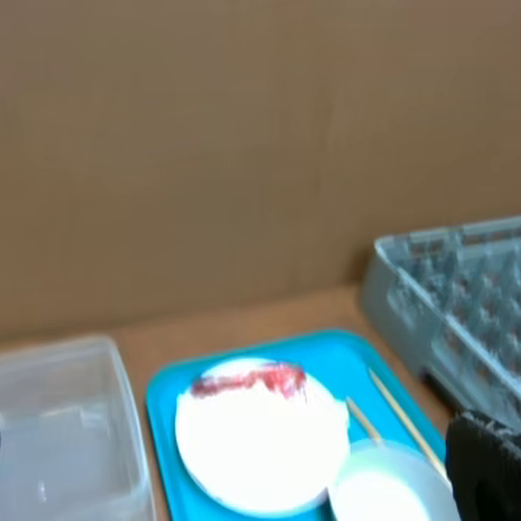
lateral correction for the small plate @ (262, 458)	42 mm right.
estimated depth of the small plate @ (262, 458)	506 mm.
